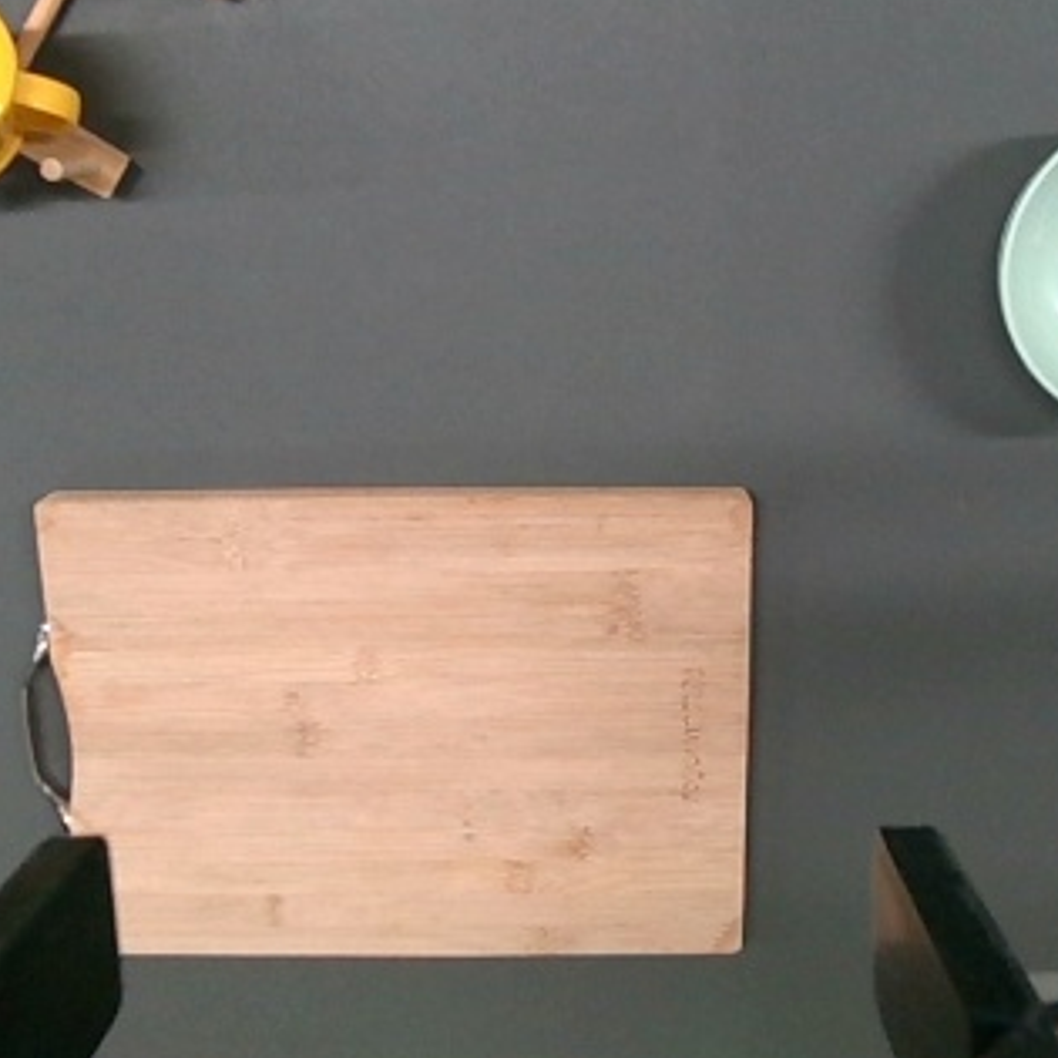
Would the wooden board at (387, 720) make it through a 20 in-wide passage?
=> Yes
